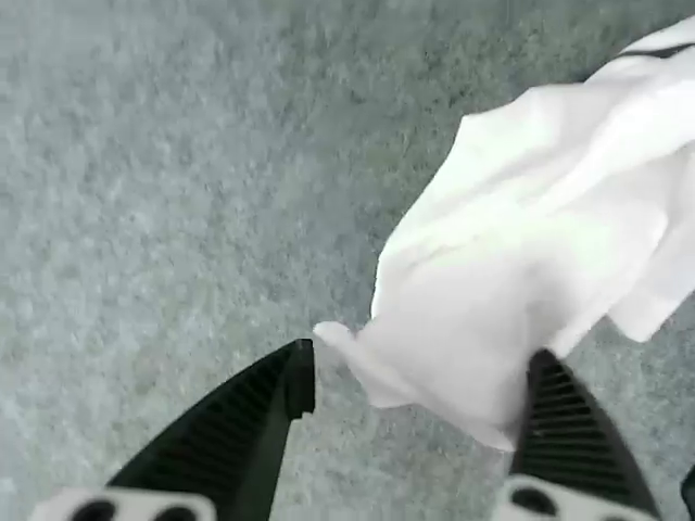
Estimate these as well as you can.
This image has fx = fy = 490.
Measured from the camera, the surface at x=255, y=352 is 20.4 centimeters away.
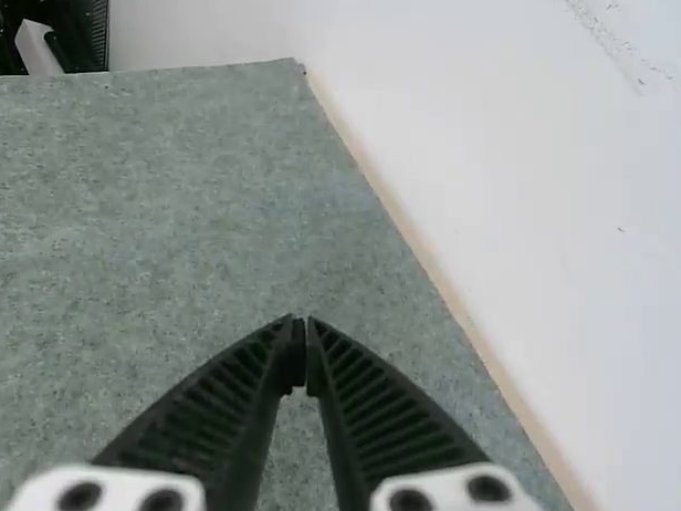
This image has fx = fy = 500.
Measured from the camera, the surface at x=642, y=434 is 34.1 centimeters away.
